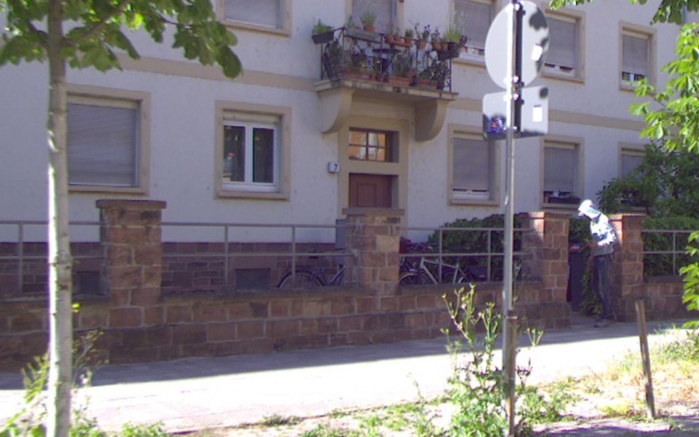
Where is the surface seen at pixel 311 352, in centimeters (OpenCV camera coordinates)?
(-40, 142, 980)

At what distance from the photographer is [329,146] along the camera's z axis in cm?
1729

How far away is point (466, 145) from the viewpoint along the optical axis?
19248mm

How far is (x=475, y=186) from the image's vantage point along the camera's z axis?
767 inches

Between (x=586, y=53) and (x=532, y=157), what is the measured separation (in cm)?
304

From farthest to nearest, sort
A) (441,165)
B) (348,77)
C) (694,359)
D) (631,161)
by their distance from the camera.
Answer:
1. (631,161)
2. (441,165)
3. (348,77)
4. (694,359)

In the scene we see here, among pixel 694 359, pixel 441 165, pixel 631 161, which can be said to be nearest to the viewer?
pixel 694 359

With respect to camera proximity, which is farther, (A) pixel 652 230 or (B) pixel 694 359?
(A) pixel 652 230

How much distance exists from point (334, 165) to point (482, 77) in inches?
170

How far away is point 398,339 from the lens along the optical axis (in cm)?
1072

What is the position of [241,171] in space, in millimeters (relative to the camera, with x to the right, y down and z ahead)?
(-1978, -843, 16909)

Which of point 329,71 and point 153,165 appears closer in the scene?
point 153,165

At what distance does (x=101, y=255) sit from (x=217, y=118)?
23.7ft

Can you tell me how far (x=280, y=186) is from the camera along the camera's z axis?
16.9 meters

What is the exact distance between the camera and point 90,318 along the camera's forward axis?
29.3ft

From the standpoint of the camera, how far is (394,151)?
1836cm

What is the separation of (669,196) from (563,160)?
2.93 m

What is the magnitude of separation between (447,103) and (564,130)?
359 centimetres

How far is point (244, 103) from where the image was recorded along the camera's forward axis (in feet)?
53.7

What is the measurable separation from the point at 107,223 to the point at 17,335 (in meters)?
1.35

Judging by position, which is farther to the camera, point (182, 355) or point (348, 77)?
point (348, 77)

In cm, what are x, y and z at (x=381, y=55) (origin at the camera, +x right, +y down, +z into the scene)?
(68, -315, 1780)

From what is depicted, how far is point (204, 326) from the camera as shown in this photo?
9475mm
